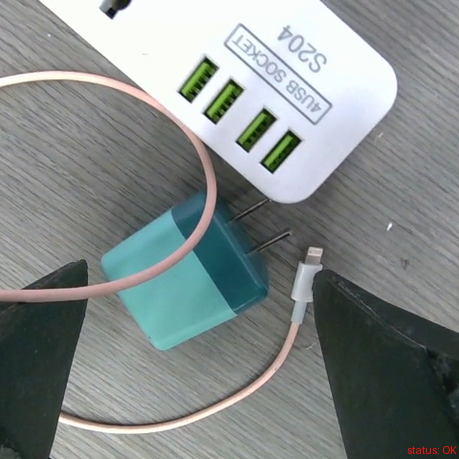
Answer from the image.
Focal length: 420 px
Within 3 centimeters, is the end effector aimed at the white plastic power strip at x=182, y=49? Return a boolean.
False
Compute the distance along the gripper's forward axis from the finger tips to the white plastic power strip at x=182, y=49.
About 3.1 centimeters.
